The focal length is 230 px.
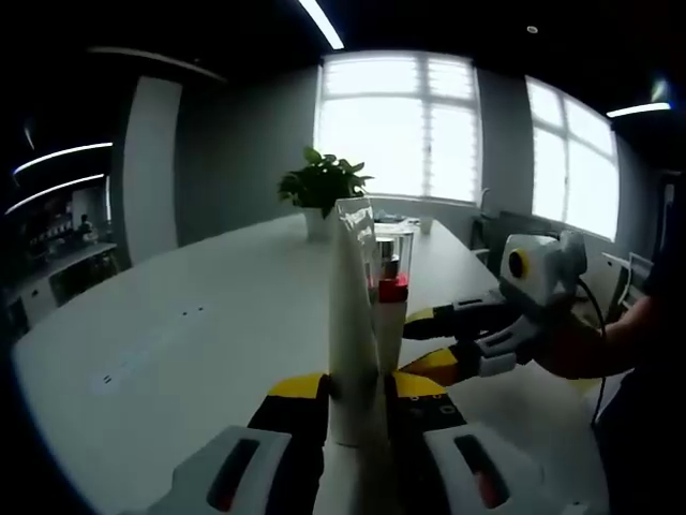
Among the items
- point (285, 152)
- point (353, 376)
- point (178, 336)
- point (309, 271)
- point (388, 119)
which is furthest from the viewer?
point (285, 152)

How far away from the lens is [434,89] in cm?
170.2

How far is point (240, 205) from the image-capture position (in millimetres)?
2402

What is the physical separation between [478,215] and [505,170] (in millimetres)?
588

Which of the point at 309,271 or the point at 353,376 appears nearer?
the point at 353,376

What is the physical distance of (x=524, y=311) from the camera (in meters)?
0.15

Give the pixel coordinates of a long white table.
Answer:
(161, 343)

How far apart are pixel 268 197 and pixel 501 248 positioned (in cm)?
233.1

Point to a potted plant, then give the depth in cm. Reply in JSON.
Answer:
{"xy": [322, 188], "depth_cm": 78.5}

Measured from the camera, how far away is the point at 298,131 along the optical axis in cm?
202.2

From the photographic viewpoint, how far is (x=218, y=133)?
2152 mm

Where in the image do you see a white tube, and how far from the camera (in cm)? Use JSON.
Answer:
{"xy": [352, 311], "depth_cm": 8.0}

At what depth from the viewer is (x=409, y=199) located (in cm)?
213.8

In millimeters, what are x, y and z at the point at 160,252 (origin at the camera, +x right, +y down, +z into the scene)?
(-2169, -198, 1846)

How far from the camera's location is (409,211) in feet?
7.13

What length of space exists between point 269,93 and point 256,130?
1.599 feet

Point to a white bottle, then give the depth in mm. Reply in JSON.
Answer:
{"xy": [390, 306], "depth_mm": 148}

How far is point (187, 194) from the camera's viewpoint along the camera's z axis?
99.18 inches

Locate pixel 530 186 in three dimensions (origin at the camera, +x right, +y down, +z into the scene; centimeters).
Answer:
(186.1, -89.0, 174.4)

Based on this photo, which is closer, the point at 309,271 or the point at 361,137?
the point at 309,271

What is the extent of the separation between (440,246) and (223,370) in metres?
0.83
